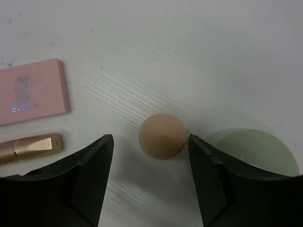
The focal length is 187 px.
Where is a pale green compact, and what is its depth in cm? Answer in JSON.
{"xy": [258, 151], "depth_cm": 14.1}
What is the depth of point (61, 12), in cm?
18.3
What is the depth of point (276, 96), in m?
0.171
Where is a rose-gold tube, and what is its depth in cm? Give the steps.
Position in the image: (31, 147)
Opposite edges: (28, 137), (32, 158)
Apparent size = sqrt((32 - 28)^2 + (158 - 137)^2) = 21 px
Actual size ≈ 1.9 cm
Distance from the camera = focal length * actual size / apparent size = 187 * 1.9 / 21 = 16.9 cm
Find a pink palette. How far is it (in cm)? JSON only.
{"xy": [31, 92], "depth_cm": 17.2}
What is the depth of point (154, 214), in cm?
16.8
